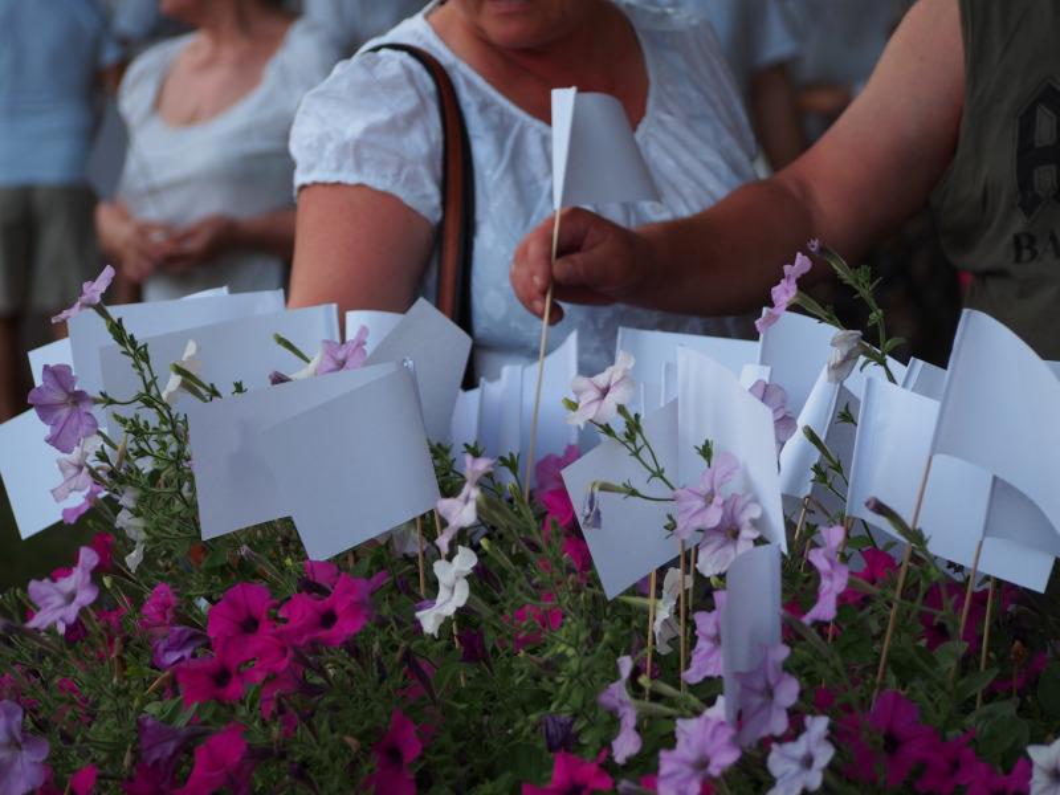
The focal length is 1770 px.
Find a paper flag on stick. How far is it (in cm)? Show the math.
Position in the image: (239, 451)
Endpoints: (199, 520), (390, 363)
Size in the image = √((390 - 199)² + (520 - 363)²) = 247 px
Physical size ≈ 13.8 cm
Distance = focal length · physical size / size in the image = 1770 · 13.8 / 247 = 98.9 cm
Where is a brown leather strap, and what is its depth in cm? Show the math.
Position in the image: (452, 195)
Endpoints: (431, 54), (468, 333)
Size in the image = √((468 - 431)² + (333 - 54)²) = 281 px
Physical size ≈ 26.1 cm
Distance = focal length · physical size / size in the image = 1770 · 26.1 / 281 = 164.4 cm
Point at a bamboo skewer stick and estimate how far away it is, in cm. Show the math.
Position in the image: (899, 587)
Endpoints: (875, 704), (928, 460)
Size in the image = √((928 - 875)² + (704 - 460)²) = 250 px
Physical size ≈ 13.4 cm
Distance = focal length · physical size / size in the image = 1770 · 13.4 / 250 = 94.9 cm
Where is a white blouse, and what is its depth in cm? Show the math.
Position in the image: (216, 157)
Endpoints: (155, 300), (296, 21)
Size in the image = √((296 - 155)² + (300 - 21)²) = 313 px
Physical size ≈ 42.1 cm
Distance = focal length · physical size / size in the image = 1770 · 42.1 / 313 = 238.1 cm
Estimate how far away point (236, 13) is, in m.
2.41
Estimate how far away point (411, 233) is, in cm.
160.1
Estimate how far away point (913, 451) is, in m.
0.98
